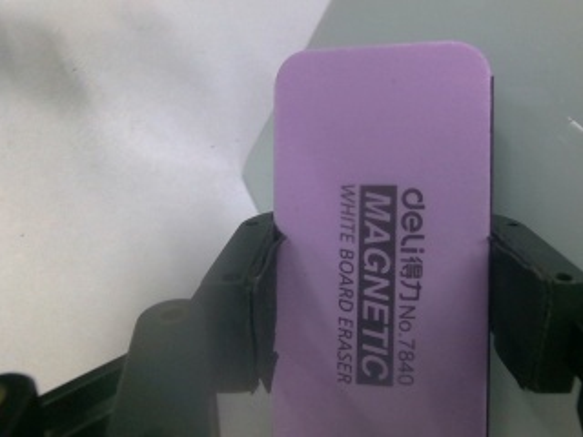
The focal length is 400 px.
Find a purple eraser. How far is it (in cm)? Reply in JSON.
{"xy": [383, 106], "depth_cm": 8.1}
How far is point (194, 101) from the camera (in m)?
0.232
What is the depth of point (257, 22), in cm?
30.3
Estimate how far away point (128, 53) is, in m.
0.248
